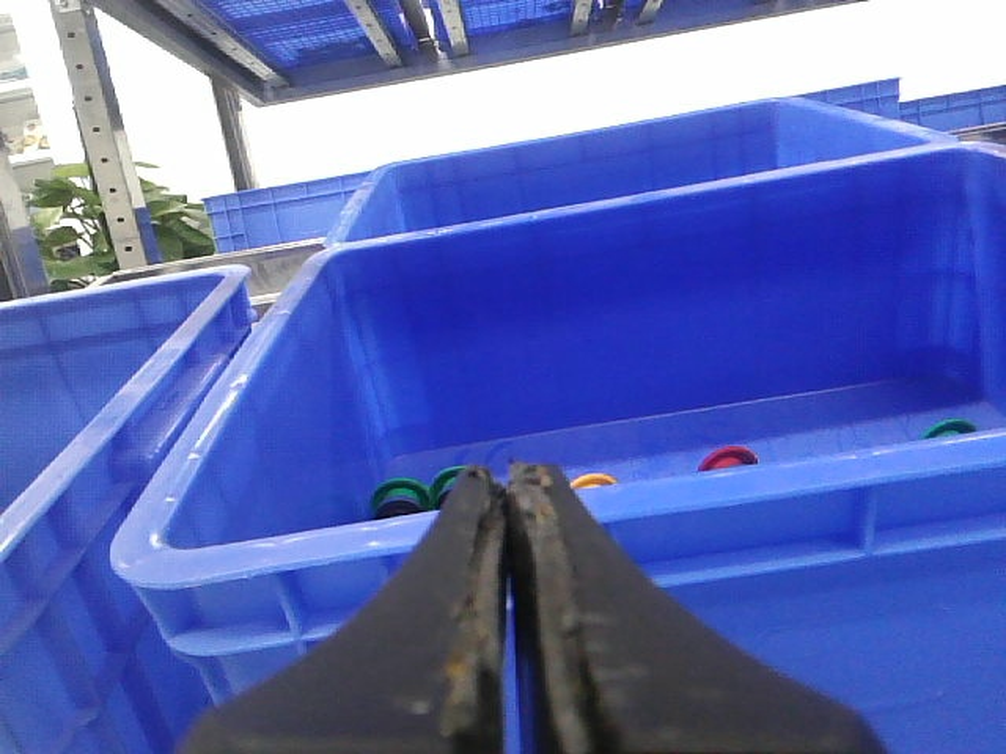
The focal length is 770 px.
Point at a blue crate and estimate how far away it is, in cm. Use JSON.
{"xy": [742, 140], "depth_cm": 79.5}
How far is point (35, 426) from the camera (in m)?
0.534
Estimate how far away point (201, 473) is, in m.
0.265
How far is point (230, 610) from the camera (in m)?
0.219
